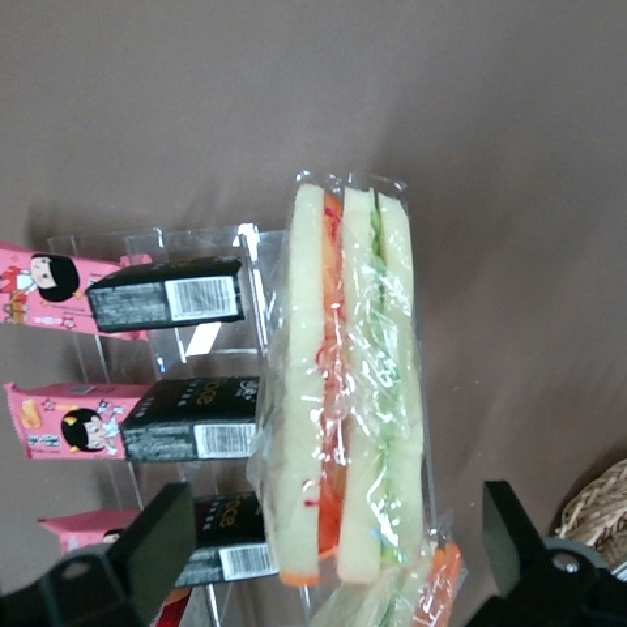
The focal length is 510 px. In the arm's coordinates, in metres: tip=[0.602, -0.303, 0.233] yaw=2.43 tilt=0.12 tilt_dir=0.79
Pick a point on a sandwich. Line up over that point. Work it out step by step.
Sandwich: pixel (344, 418)
Going straight down, the gripper lands at: (342, 486)
Offset right in the image ≈ 0.000 m
Offset up in the image ≈ 0.017 m
Image right, in the arm's axes = (cos(yaw), sin(yaw)) = (cos(2.43), sin(2.43)) = (-0.757, 0.653)
Image up, in the arm's axes = (-sin(yaw), cos(yaw)) = (-0.653, -0.757)
Move = offset right * image right + offset up * image up = 0.000 * (-0.757, 0.653) + 0.017 * (-0.653, -0.757) = (-0.011, -0.013) m
Goal = tip + move = (0.602, -0.303) + (-0.011, -0.013) = (0.591, -0.316) m
Distance to move = sqrt((-0.011)^2 + (-0.013)^2) = 0.017 m
Lined up before the move (within 0.02 m)? 0.017 < 0.02, so yes
